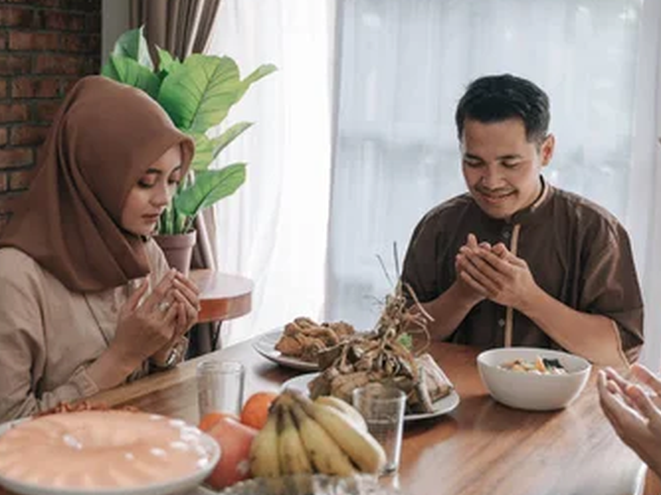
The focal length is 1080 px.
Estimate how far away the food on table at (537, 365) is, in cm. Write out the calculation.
Endpoints: (501, 366), (564, 367)
True size ≈ 12.1 cm
Size in pixels = √((564 - 501)² + (367 - 366)²) = 63 px
Distance = focal length · true size / size in pixels = 1080 · 12.1 / 63 = 207.4 cm
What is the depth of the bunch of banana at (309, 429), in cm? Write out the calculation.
Endpoints: (249, 454), (385, 453)
True size ≈ 16.9 cm
Size in pixels = √((385 - 249)² + (454 - 453)²) = 136 px
Distance = focal length · true size / size in pixels = 1080 · 16.9 / 136 = 134.2 cm
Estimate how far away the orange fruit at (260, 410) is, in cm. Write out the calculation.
Endpoints: (268, 391), (251, 428)
True size ≈ 5.8 cm
Size in pixels = √((268 - 251)² + (428 - 391)²) = 41 px
Distance = focal length · true size / size in pixels = 1080 · 5.8 / 41 = 152.8 cm
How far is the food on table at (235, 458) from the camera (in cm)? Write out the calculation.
Endpoints: (224, 416), (224, 488)
True size ≈ 9.4 cm
Size in pixels = 488 - 416 = 72 px
Distance = focal length · true size / size in pixels = 1080 · 9.4 / 72 = 141.0 cm
